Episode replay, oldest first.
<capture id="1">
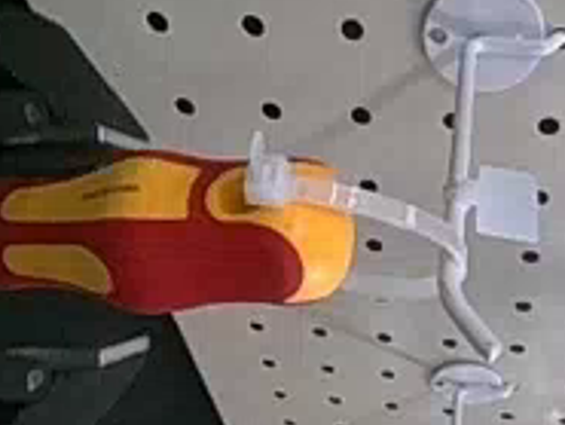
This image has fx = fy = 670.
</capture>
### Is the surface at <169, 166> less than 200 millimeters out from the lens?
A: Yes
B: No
A

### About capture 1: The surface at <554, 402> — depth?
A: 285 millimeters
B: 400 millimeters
A

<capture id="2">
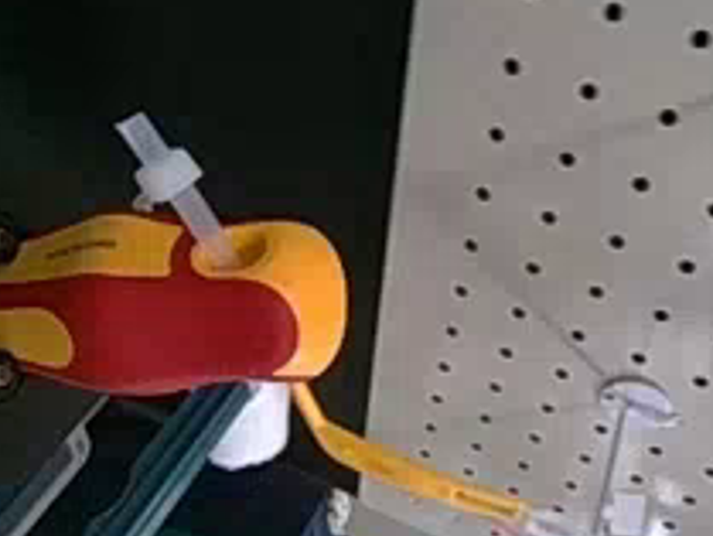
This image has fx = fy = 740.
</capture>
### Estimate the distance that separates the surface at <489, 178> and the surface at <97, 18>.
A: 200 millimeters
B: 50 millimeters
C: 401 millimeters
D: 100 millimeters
A

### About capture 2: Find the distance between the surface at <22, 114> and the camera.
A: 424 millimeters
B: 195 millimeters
A

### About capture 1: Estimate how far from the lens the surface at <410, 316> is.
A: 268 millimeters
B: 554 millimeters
A

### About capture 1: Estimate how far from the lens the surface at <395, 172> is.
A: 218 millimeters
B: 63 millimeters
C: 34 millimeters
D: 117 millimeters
A

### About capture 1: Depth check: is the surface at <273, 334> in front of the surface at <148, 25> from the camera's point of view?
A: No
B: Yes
A

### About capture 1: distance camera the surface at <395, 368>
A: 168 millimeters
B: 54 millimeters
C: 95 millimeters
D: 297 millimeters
D

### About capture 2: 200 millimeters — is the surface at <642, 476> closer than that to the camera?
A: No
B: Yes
A

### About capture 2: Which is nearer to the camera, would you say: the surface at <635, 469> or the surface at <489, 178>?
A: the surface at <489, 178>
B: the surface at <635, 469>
A

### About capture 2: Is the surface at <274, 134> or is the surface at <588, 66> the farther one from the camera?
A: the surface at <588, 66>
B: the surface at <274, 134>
B

